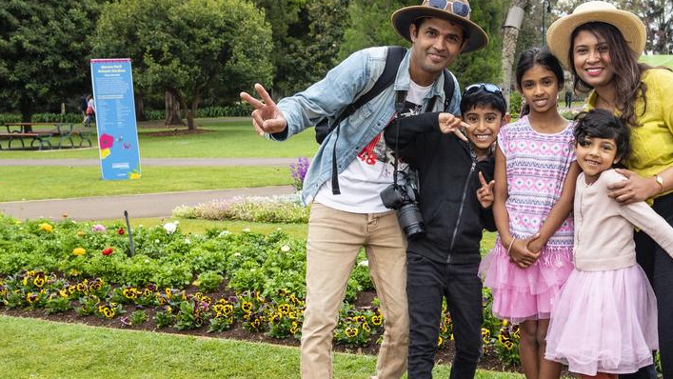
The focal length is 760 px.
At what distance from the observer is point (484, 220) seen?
11.6 ft

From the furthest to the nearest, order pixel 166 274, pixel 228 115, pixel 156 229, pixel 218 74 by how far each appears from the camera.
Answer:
pixel 228 115 → pixel 218 74 → pixel 156 229 → pixel 166 274

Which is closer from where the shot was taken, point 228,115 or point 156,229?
point 156,229

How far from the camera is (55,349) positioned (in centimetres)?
524

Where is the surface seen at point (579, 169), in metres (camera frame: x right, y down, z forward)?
(1.03, -0.08, 3.15)

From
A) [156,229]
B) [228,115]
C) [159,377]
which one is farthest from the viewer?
[228,115]

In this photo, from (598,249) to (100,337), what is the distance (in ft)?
12.1

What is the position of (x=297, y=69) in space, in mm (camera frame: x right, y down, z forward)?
(-1989, -6282, 40552)

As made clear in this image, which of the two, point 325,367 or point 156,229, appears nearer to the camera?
point 325,367

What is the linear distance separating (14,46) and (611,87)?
106 feet

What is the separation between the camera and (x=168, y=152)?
2262 cm

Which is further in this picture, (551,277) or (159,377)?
(159,377)

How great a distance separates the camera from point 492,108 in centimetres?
342

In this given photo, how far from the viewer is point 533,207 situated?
3.33m

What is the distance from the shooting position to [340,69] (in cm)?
349

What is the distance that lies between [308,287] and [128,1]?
94.3ft

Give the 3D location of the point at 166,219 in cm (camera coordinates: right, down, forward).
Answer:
(-219, 39, 1020)

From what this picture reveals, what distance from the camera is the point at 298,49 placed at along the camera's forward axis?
40.6 meters

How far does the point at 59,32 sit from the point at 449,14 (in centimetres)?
3151

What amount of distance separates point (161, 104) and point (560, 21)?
47194 mm

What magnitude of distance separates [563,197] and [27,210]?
985cm

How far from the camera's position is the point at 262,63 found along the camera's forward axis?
30.7m

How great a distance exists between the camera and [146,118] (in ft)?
140
